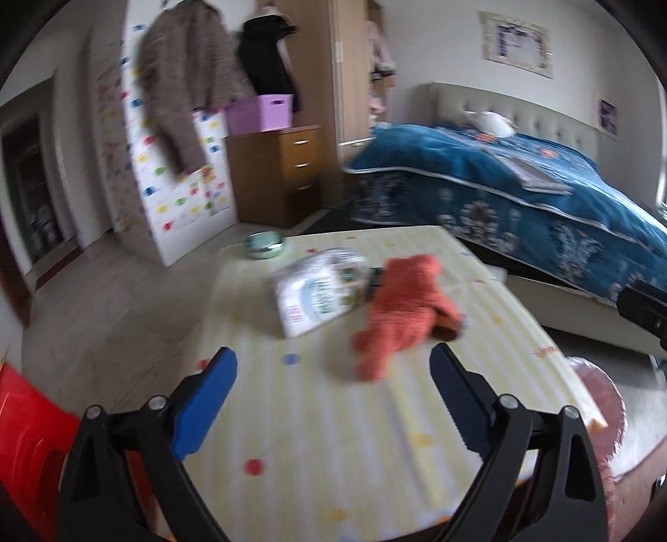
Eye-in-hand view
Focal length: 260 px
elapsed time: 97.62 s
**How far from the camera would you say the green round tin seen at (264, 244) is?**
41.2 cm

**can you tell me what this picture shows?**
a bedroom seen from a gripper camera, with a few items on a striped table in front and a bed, drawers and hanging jackets behind it.

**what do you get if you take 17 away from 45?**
45 minus 17 is 28.

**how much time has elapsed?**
97.62 seconds have elapsed.

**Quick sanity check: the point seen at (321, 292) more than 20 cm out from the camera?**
yes

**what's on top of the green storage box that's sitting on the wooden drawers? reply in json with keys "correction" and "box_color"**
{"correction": "the box on the wooden drawers isn't green", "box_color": "purple"}

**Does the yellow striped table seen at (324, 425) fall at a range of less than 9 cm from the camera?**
no

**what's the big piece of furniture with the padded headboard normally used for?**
sleeping or resting on

